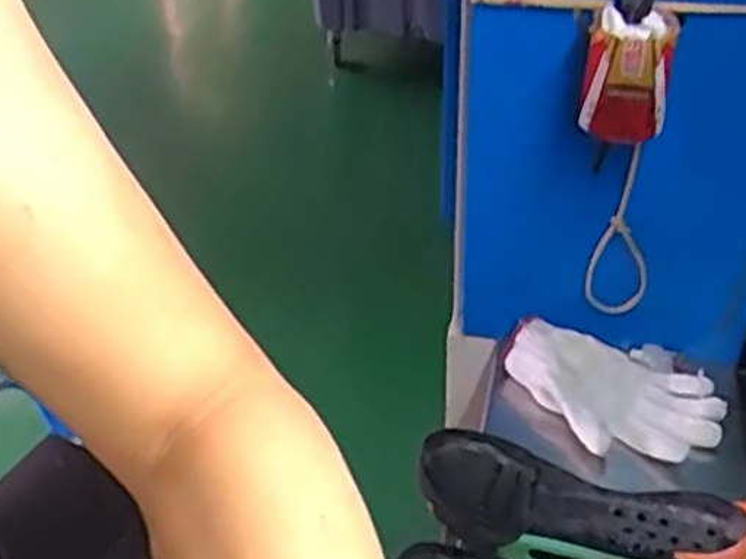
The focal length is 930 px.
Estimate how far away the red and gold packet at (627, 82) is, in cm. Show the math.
Edge pixels: (655, 7), (635, 145)
True size: about 10.8 cm
Size in the image = sqrt((655 - 635)^2 + (145 - 7)^2) = 139 px
Distance = focal length * true size / size in the image = 930 * 10.8 / 139 = 72.3 cm
